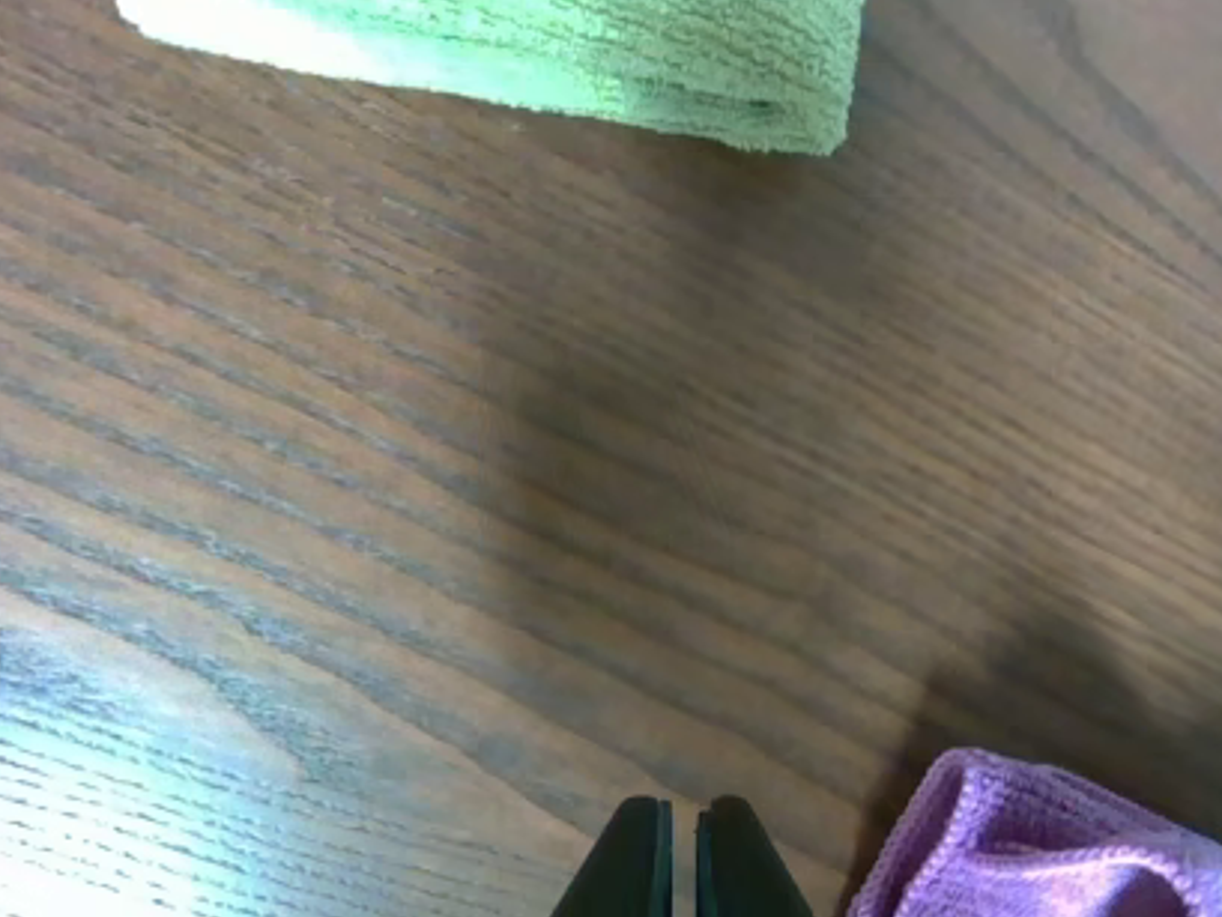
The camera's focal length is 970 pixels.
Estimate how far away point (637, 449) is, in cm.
21.5
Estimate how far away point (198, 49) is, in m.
0.19
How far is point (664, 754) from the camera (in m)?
0.21
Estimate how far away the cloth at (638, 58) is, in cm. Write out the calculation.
True size ~ 12.7 cm
Endpoints: (240, 58), (855, 58)
Size in the image = 855 - 240 = 615 px
Depth = focal length * true size / size in the image = 970 * 12.7 / 615 = 20.0 cm
